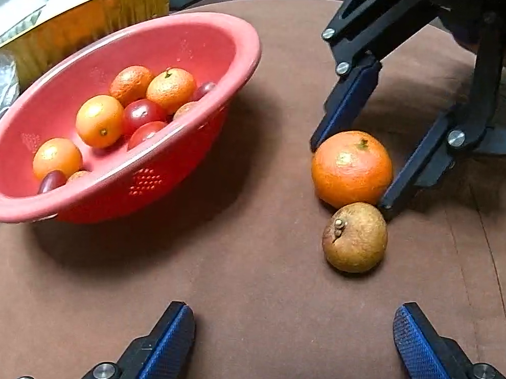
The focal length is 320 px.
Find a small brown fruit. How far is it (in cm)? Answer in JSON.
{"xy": [354, 237], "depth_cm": 11.9}
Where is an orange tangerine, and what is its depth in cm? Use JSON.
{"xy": [352, 168], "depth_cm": 13.2}
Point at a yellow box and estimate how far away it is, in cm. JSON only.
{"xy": [97, 19], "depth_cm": 19.0}
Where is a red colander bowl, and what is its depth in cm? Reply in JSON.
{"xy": [211, 34], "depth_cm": 18.5}
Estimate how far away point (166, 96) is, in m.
0.19
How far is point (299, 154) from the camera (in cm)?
17.8
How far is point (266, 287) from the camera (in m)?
0.13
